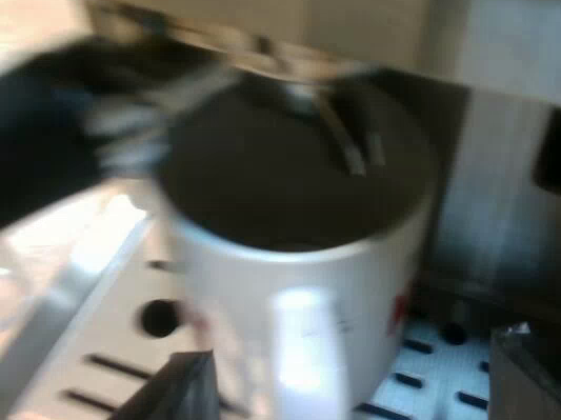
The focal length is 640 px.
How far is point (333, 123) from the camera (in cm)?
15.1
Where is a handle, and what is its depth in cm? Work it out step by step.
Pixel: (309, 365)
Edges: (275, 386), (347, 382)
Span in the image = √((347 - 275)² + (386 - 382)²) = 72 px
Actual span ≈ 1.6 cm
Depth = focal length × actual span / span in the image = 640 × 1.6 / 72 = 14.2 cm
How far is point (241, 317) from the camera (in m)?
0.170
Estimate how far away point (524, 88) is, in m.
0.070
